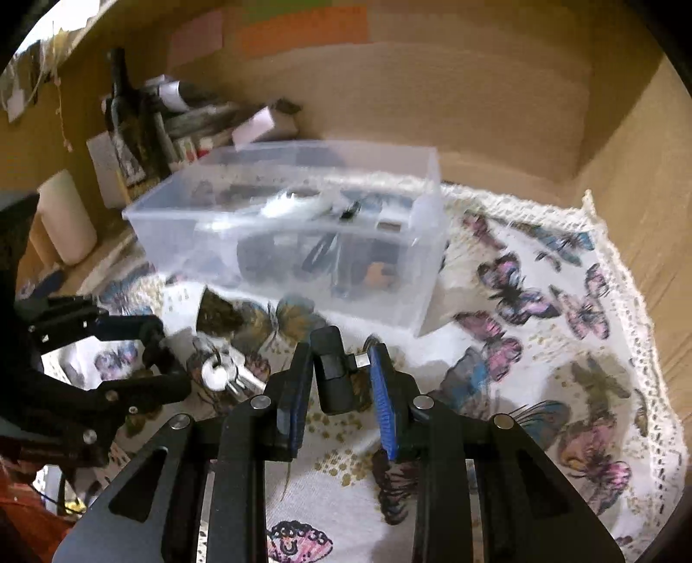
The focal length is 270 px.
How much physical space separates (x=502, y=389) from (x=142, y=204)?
0.322 metres

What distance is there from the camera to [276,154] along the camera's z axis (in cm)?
27.4

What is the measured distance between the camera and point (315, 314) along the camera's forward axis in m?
0.181

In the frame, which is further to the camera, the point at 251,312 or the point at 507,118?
the point at 507,118

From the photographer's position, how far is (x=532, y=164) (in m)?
0.278

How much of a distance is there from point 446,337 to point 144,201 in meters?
0.280

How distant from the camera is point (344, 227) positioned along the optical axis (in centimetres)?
12.9

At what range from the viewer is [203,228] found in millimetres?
158

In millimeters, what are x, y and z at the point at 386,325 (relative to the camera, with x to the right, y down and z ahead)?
(31, 25, 172)

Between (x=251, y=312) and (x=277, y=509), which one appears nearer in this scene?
(x=277, y=509)

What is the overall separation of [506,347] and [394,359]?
3.13 inches

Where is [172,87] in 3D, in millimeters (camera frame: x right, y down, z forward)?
(-226, -271, 231)

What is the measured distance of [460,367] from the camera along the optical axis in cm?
14.7

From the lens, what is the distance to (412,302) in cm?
15.0

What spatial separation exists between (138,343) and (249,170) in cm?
25.0

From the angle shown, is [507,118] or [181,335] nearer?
[181,335]

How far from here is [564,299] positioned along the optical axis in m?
0.173
